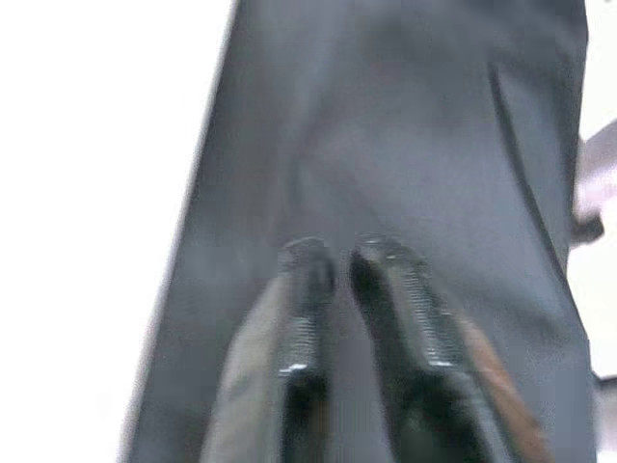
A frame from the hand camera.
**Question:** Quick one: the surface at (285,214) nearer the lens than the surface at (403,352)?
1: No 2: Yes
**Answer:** 1

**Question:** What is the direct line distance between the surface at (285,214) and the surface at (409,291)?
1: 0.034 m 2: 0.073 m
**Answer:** 2

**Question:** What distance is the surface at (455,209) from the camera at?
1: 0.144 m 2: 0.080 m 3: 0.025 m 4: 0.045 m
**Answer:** 1

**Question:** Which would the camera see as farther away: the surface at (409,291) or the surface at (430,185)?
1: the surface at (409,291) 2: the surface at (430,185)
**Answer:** 2

